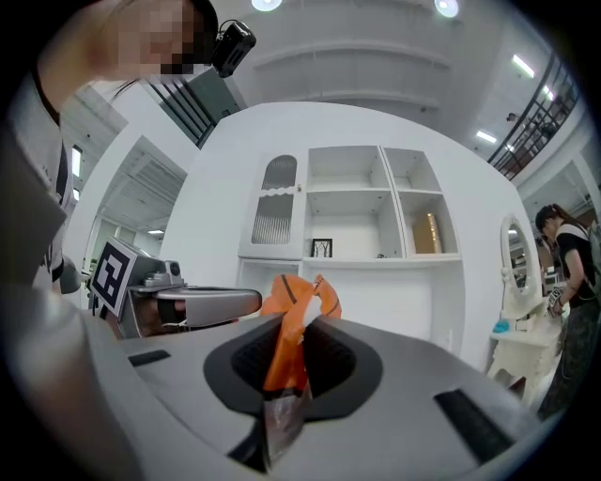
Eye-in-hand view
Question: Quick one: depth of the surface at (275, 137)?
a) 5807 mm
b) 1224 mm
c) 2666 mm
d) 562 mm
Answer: b

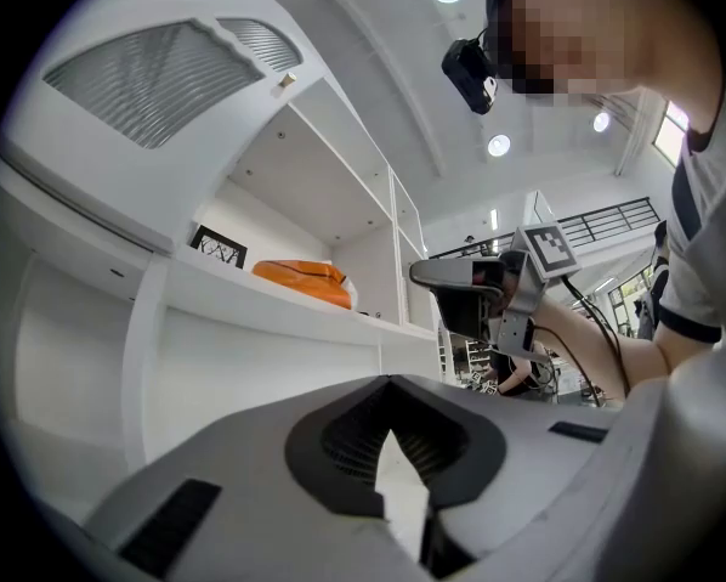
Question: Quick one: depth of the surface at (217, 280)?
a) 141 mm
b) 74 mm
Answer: a

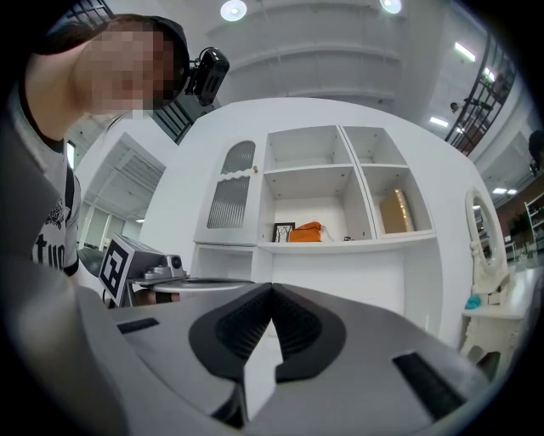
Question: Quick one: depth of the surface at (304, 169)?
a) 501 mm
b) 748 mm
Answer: a

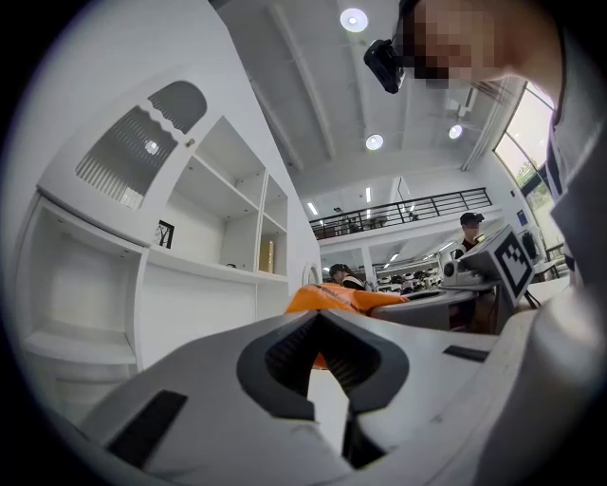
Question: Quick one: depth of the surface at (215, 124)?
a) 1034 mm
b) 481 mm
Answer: b

